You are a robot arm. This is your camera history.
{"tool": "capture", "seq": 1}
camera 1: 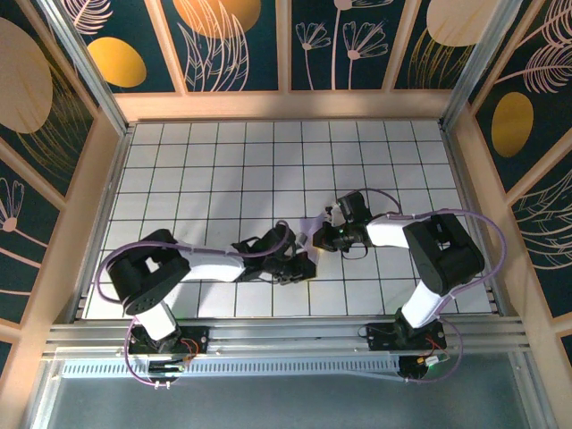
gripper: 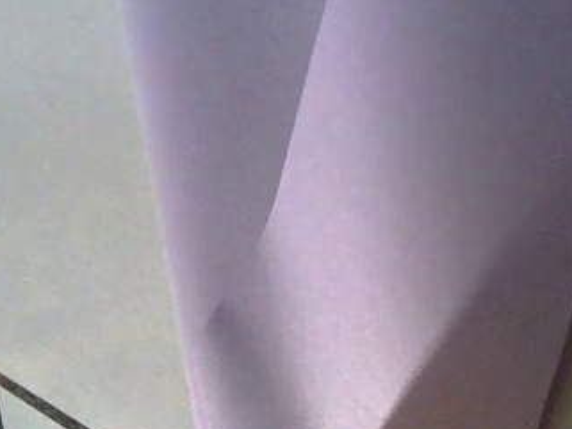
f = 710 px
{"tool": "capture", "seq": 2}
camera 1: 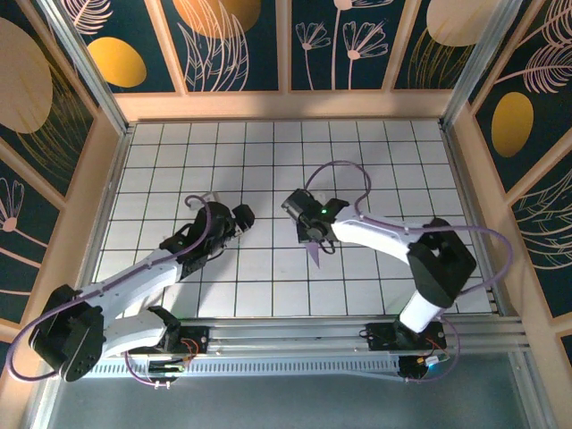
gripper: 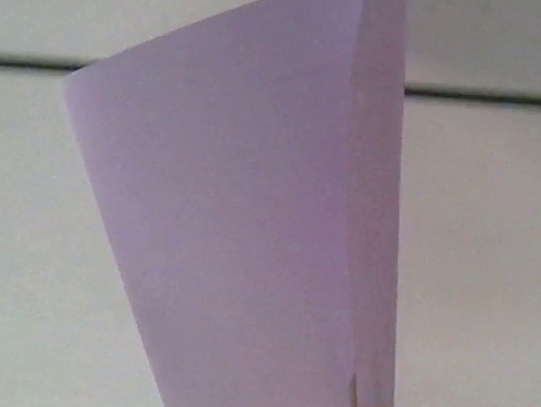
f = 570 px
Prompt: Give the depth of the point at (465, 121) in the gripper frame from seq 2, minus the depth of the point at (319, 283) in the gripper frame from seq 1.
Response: 6.9cm.

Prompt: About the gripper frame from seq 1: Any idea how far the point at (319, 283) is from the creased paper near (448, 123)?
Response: 2.6cm.

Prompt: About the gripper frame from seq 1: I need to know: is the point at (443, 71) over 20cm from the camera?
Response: No.

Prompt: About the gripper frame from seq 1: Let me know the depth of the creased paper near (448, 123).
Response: 6.8cm.

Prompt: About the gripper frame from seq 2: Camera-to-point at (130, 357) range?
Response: 16.0cm.

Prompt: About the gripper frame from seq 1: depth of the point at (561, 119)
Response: 6.0cm.

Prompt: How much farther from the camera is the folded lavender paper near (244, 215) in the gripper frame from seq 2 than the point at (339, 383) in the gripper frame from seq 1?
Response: 7.3cm.

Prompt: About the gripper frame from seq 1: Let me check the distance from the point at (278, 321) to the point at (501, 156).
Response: 3.8cm.

